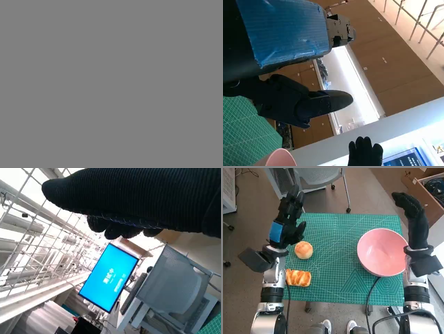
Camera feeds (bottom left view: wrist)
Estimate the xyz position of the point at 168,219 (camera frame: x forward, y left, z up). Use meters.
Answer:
(0.059, -0.024, 0.013)

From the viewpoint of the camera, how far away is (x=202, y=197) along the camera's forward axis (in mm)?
50

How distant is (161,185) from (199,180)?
0.013 meters

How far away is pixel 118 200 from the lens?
0.063 metres

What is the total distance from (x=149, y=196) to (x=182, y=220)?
16 millimetres

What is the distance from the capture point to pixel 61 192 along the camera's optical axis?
7.4 cm

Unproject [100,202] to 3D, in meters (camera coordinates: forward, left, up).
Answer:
(0.067, 0.005, 0.022)

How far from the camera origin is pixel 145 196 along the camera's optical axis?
5.8 centimetres

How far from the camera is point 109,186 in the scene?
63 mm

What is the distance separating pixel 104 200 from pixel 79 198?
0.014 metres

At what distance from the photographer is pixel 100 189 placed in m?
0.064

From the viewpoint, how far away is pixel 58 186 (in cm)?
7.5

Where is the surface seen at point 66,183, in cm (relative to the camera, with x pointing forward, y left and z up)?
(7.3, 2.2, 3.4)

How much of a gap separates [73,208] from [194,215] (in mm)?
55

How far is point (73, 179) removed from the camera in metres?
0.071

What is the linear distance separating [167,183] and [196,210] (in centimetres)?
1.5

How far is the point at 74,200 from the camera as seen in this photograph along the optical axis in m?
0.072
